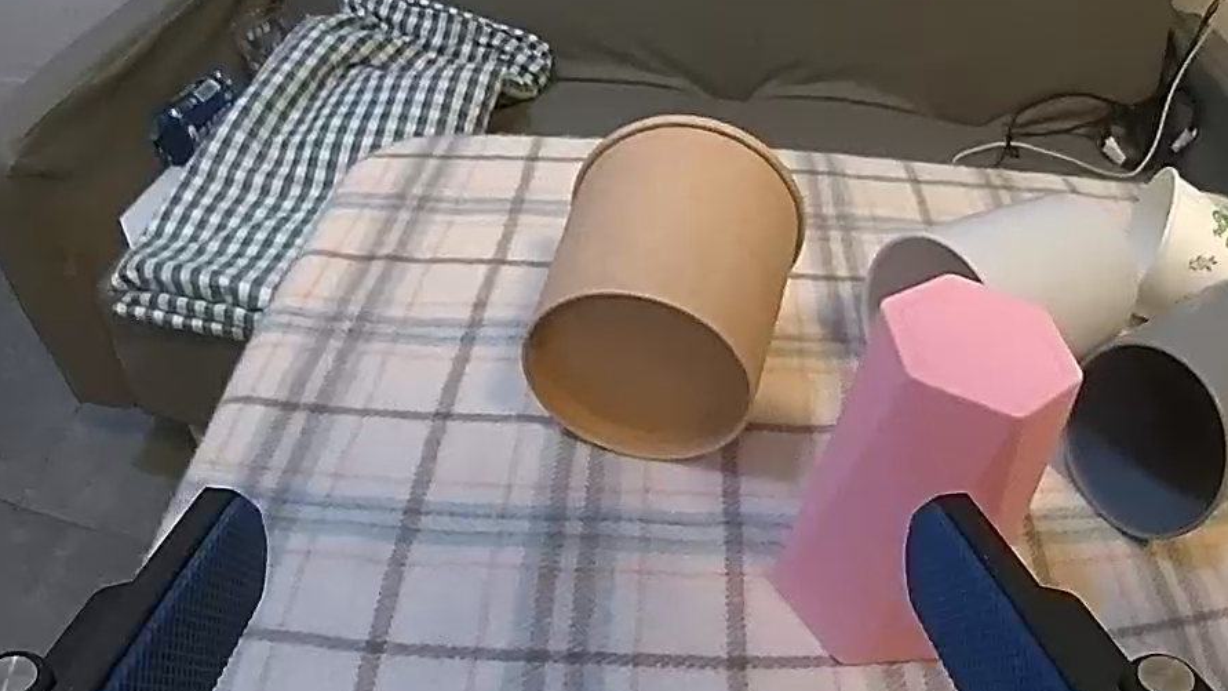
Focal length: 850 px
If each object's y is its pixel distance from the top edge of the image, which is nearer zero, the brown paper cup at (x=680, y=239) or the grey cup at (x=1177, y=407)?
A. the grey cup
B. the brown paper cup
B.
After turning the image a quarter turn clockwise, would the pink cup at (x=962, y=395) sit below or above the brown paper cup at (x=680, y=239)?
A. above
B. below
B.
If a strip of tape covers one side edge of the picture far enough to hide the brown paper cup at (x=680, y=239) but not the white cup at (x=1055, y=251), which edge is it on: left or right?
A. right
B. left
B.
For someone standing in front of the camera and facing it, is the white cup at (x=1055, y=251) to their left or right?
A. right
B. left
B.
In standard image coordinates, is the x value of the pink cup at (x=962, y=395) less than half the image width?
A. no
B. yes
A.
